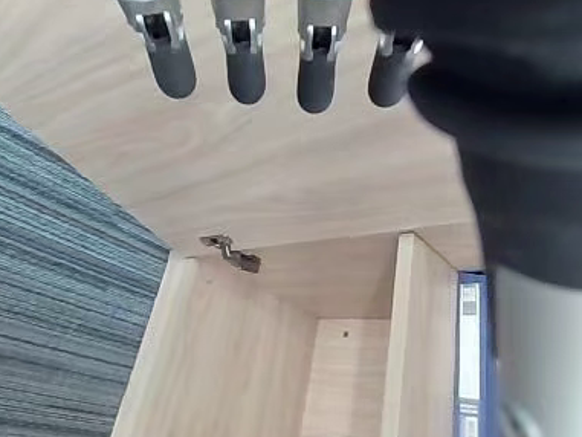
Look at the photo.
- Pixel (x=338, y=252) or pixel (x=526, y=417), farther from camera?
A. pixel (x=338, y=252)
B. pixel (x=526, y=417)
- A. pixel (x=338, y=252)
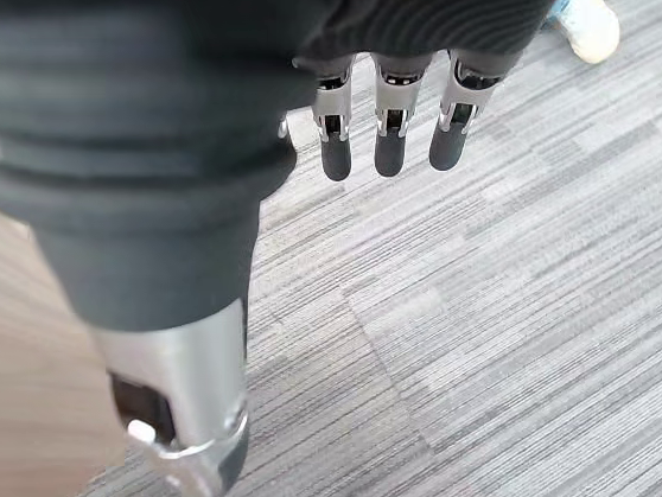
- Pixel (x=330, y=142) or pixel (x=253, y=457), farther from camera?
A. pixel (x=253, y=457)
B. pixel (x=330, y=142)
- A. pixel (x=253, y=457)
